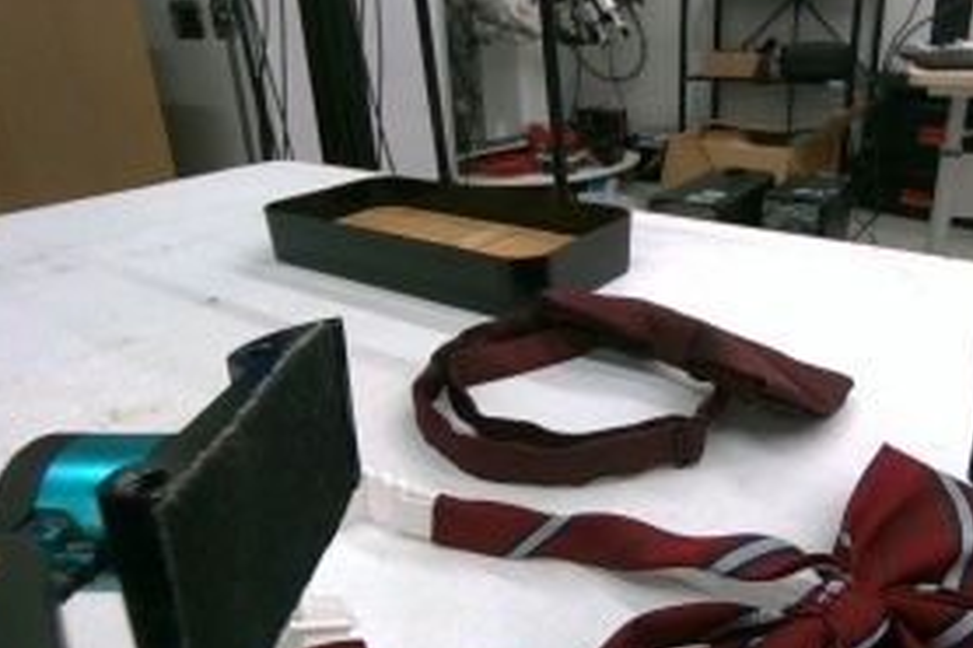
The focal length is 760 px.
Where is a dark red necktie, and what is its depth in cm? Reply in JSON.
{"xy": [516, 453], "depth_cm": 22.5}
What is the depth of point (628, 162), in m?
2.756
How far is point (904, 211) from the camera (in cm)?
266.0
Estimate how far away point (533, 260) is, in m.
0.333
